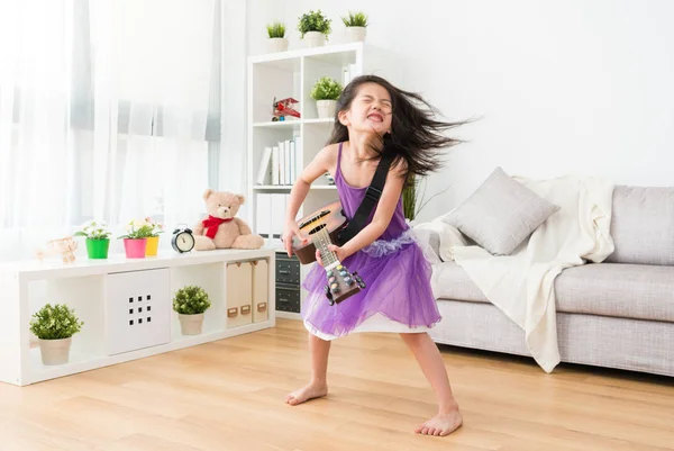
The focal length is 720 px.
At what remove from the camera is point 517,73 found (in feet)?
12.4

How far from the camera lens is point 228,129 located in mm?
4336

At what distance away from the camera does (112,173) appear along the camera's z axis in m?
3.56

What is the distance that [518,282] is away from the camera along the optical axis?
288cm

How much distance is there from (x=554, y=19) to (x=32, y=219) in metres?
2.71

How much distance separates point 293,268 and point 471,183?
107 cm

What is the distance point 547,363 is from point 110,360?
170cm

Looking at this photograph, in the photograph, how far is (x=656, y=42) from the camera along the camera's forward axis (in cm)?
343

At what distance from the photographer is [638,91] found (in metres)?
3.48

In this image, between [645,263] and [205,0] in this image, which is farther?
[205,0]

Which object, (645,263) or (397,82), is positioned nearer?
(645,263)

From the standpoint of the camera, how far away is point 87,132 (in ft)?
11.3

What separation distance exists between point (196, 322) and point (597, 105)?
7.27 ft

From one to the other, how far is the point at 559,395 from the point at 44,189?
234 cm

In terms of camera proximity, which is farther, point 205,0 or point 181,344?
point 205,0

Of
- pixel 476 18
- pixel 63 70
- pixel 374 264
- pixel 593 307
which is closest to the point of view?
pixel 374 264

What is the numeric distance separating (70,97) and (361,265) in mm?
1885

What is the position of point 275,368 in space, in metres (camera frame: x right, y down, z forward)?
(-0.24, 0.56, 2.82)

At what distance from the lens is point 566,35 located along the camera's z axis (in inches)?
144

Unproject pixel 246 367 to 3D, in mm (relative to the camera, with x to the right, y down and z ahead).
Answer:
(-355, 555, 2834)

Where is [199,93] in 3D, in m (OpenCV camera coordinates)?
(-0.78, -0.75, 4.10)

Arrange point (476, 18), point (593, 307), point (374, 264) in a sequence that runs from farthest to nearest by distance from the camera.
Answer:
point (476, 18) → point (593, 307) → point (374, 264)

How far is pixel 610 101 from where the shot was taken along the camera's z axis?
11.7 ft
